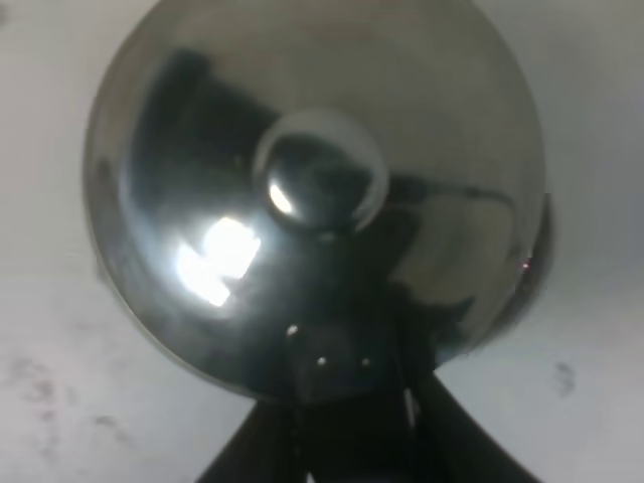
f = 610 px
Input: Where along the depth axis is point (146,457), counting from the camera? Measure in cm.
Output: 23.3
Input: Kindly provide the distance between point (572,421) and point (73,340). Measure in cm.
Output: 18.8
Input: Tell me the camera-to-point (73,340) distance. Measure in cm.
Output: 23.1
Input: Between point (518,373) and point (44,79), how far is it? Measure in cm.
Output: 20.5
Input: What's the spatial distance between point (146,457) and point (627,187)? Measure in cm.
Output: 20.4
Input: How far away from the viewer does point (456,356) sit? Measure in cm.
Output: 21.6
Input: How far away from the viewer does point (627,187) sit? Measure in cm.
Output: 22.6
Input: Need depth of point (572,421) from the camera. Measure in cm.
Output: 23.1
